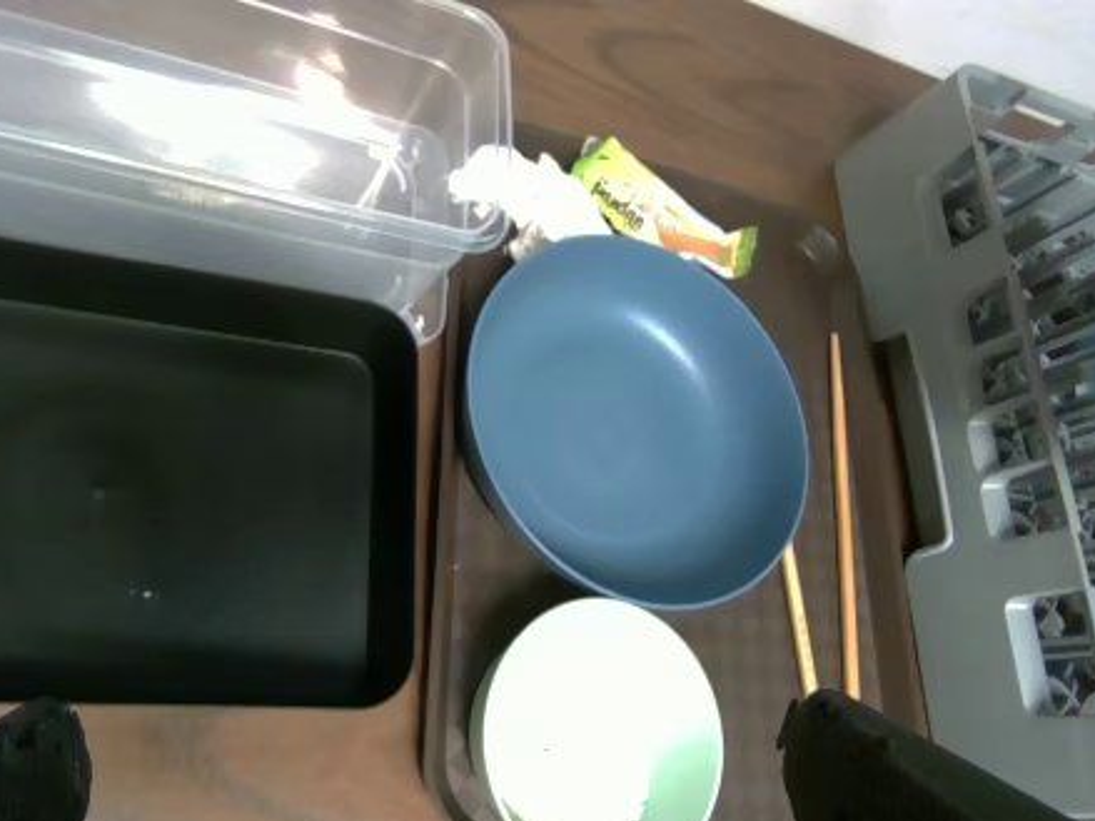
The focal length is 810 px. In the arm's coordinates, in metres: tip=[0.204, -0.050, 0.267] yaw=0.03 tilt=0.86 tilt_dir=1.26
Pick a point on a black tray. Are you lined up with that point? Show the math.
Black tray: at (38, 485)
Spot straight below the gripper: (186, 735)
Error right in the image ~ -0.072 m
Error up in the image ~ 0.101 m
Image right, in the arm's axes = (cos(yaw), sin(yaw)) = (cos(0.03), sin(0.03)) = (1.000, 0.030)
Image up, in the arm's axes = (-sin(yaw), cos(yaw)) = (-0.030, 1.000)
Move = error right * image right + error up * image up = -0.072 * (1.000, 0.030) + 0.101 * (-0.030, 1.000) = (-0.075, 0.099) m
Target = tip + move = (0.204, -0.050) + (-0.075, 0.099) = (0.129, 0.049) m
Length of the move = sqrt((-0.075)**2 + 0.099**2) = 0.124 m
Lined up (within 0.02 m)? 0.124 >= 0.02, so no
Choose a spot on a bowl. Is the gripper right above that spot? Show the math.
Bowl: at (632, 403)
Spot straight below the gripper: (186, 735)
Error right in the image ~ 0.226 m
Error up in the image ~ 0.180 m
Image right, in the arm's axes = (cos(yaw), sin(yaw)) = (cos(0.03), sin(0.03)) = (1.000, 0.030)
Image up, in the arm's axes = (-sin(yaw), cos(yaw)) = (-0.030, 1.000)
Move = error right * image right + error up * image up = 0.226 * (1.000, 0.030) + 0.180 * (-0.030, 1.000) = (0.221, 0.187) m
Target = tip + move = (0.204, -0.050) + (0.221, 0.187) = (0.425, 0.137) m
Length of the move = sqrt(0.221**2 + 0.187**2) = 0.289 m
Lined up (within 0.02 m)? 0.289 >= 0.02, so no
